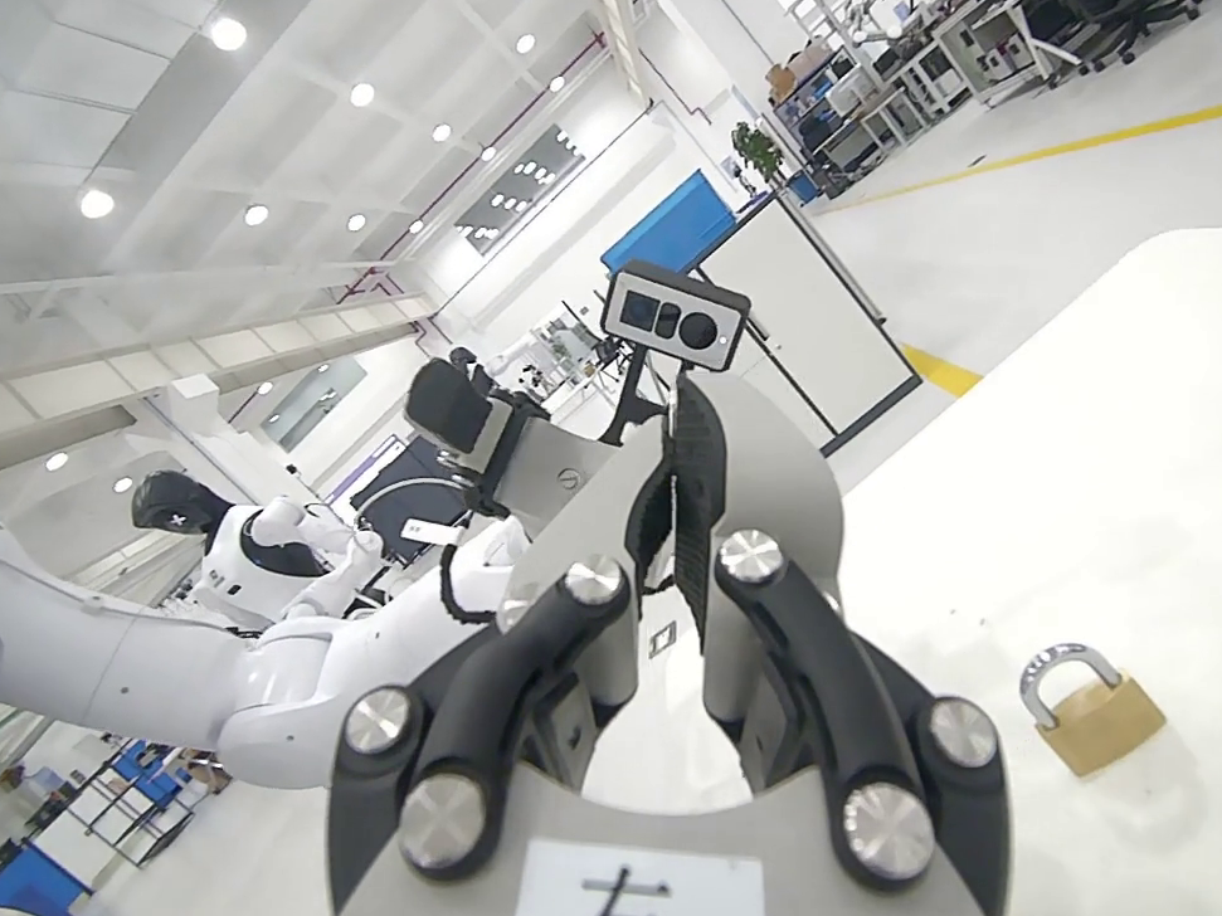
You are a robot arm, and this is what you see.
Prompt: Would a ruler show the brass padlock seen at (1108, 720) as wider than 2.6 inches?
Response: no

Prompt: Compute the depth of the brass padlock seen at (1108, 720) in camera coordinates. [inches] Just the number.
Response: 9

